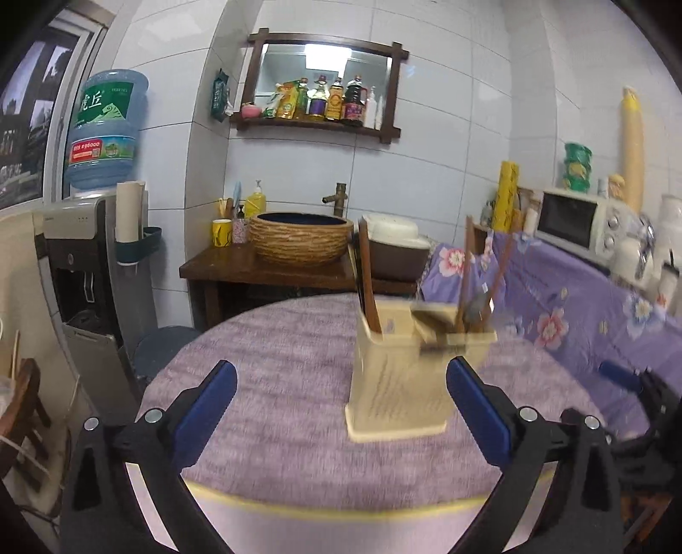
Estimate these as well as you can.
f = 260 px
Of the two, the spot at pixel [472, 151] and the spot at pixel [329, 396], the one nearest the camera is the spot at pixel [329, 396].
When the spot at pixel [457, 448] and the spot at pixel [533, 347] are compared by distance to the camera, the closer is the spot at pixel [457, 448].
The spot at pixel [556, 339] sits twenty-five inches from the camera.
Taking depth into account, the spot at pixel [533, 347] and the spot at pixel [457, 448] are fifteen inches apart.
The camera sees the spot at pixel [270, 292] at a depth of forty-five inches.
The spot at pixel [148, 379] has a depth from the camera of twenty-three inches.
